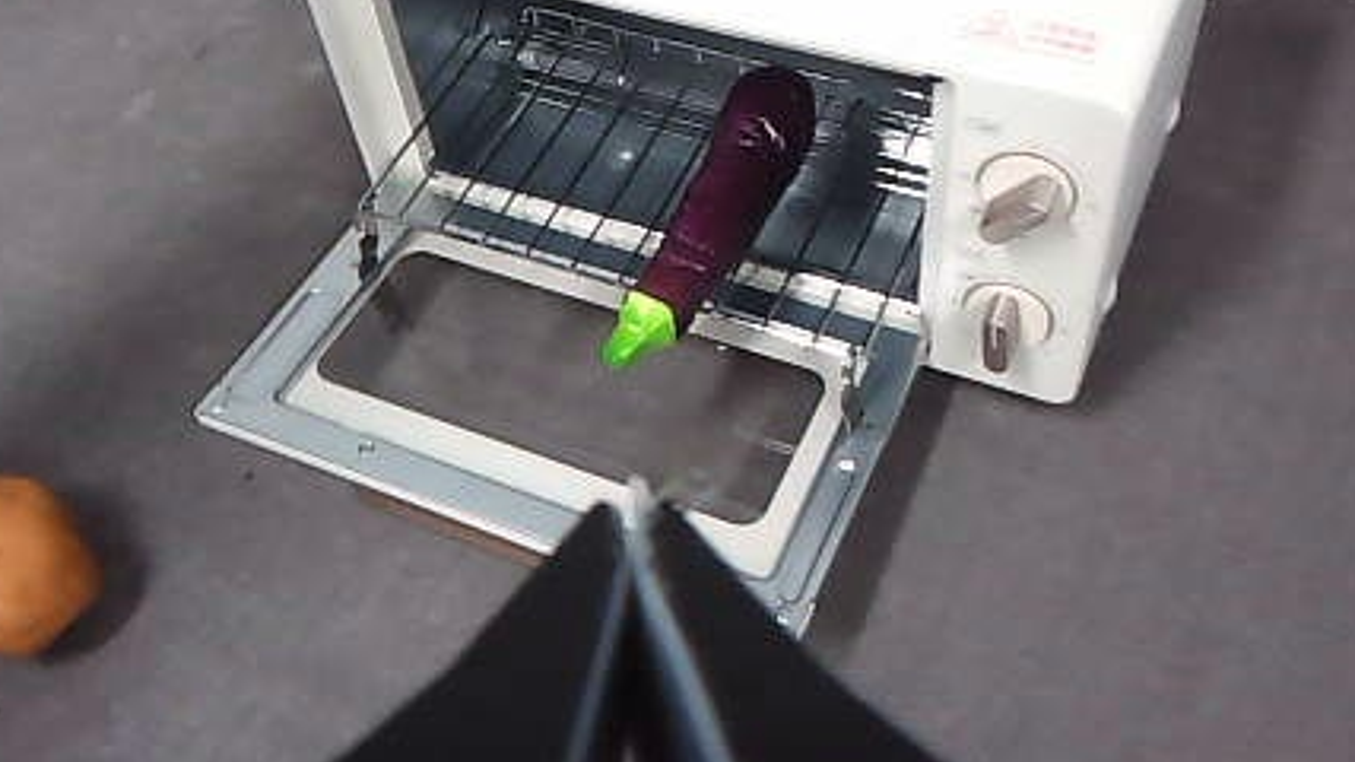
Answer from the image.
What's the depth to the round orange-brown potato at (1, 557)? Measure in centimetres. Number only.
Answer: 59.1
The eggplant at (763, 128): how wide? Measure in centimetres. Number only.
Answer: 3.6
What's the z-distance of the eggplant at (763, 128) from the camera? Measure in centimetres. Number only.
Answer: 62.0
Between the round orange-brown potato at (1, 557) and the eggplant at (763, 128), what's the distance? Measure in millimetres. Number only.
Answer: 365
